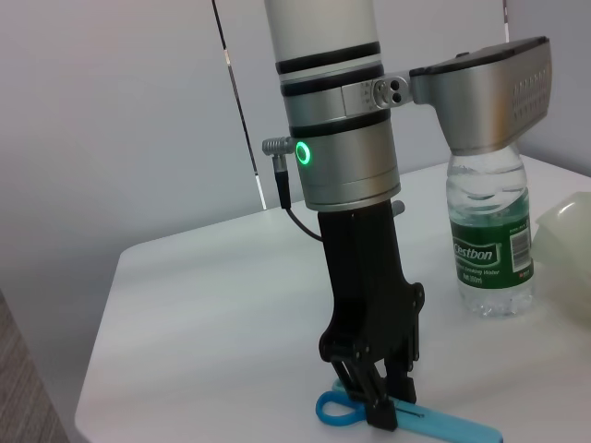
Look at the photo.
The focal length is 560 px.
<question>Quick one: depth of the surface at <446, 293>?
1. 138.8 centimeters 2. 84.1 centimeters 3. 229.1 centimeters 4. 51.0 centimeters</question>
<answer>4. 51.0 centimeters</answer>
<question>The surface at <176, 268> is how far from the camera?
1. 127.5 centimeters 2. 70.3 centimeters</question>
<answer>2. 70.3 centimeters</answer>
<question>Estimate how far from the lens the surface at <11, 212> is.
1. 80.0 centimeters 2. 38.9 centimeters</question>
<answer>1. 80.0 centimeters</answer>
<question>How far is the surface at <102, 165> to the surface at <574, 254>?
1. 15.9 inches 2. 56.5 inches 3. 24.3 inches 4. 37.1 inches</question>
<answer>3. 24.3 inches</answer>
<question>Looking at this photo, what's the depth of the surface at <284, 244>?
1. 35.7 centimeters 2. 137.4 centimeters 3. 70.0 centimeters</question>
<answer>3. 70.0 centimeters</answer>
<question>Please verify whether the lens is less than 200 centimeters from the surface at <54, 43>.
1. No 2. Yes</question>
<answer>2. Yes</answer>
